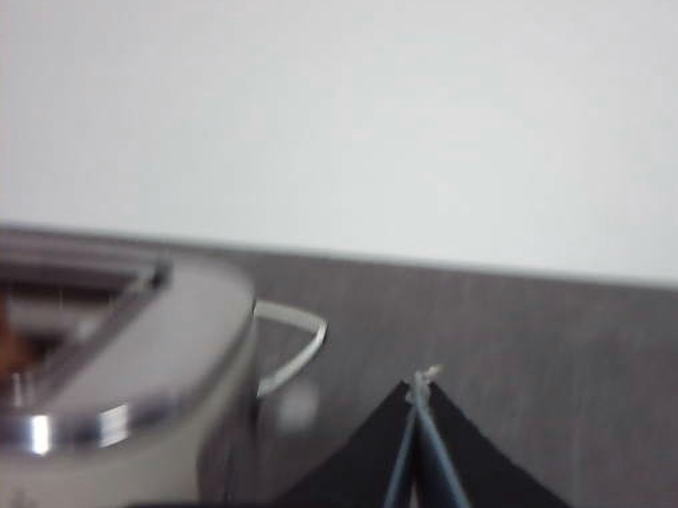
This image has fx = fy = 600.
Question: Is the toaster at column 127, row 371 left or right of the gripper, and by how much? [cm] Number only. Count right as positive.
Answer: -11.1

Question: How far to go forward till I'm level with the toaster at column 127, row 371? [cm] Number only.
Answer: 8.1

